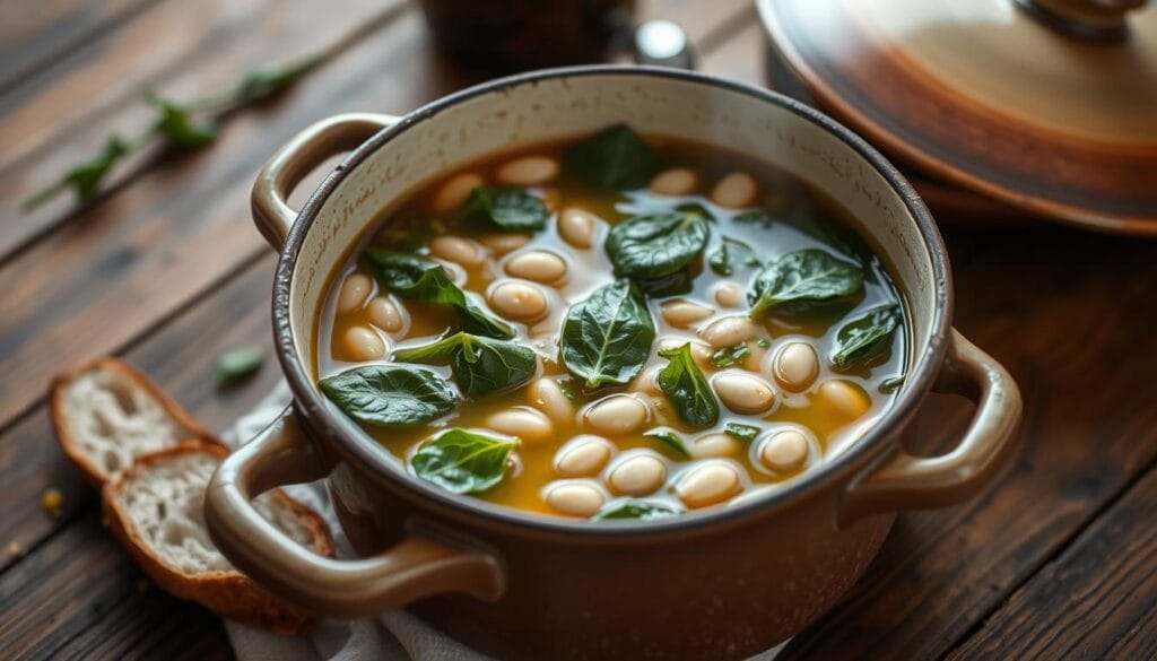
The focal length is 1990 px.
> Say whether the slice of bread located at 186,539 is located less than 10 in from the camera that shot this.
No
> Along the viewing direction, how far away is the green leafy green located at 431,288?
About 24.9 in
> Depth-wise, which is further back, the pot rim or point 1,389?
Point 1,389
> how far away is the herb sprig on table from the camera in this shot
About 31.4 in
> How far does the camera sit from point 288,46?
About 33.6 in
> Kindly provide the distance between the slice of bread located at 186,539 and the herb sprig on table located at 176,128.
About 8.4 in
> Can you measure the pot rim located at 611,528 to the green leafy green located at 431,288?
About 5.5 in
